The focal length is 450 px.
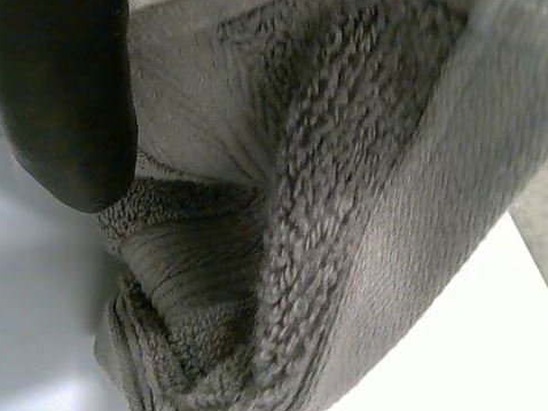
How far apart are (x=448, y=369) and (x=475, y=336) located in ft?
0.236

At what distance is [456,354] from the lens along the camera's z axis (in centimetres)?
35.1

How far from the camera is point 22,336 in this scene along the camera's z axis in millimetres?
167

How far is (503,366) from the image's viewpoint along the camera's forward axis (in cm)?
40.4

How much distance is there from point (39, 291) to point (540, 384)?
467 mm

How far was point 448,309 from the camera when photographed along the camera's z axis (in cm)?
37.4

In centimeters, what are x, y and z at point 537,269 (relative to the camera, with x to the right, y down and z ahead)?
(36.1, 8.8, 62.7)

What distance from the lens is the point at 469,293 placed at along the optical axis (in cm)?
41.8

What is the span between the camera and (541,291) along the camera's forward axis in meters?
0.592

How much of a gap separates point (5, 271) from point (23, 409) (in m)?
0.049

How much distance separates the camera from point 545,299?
58.9 cm

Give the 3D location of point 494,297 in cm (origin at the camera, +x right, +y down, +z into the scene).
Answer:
(22.2, 9.2, 46.2)

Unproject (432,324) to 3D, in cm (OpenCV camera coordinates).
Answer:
(11.8, 8.9, 34.4)

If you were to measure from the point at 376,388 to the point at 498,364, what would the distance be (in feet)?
0.627

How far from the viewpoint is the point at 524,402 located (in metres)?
0.404

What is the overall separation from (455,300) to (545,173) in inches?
13.46

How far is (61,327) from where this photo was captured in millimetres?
175
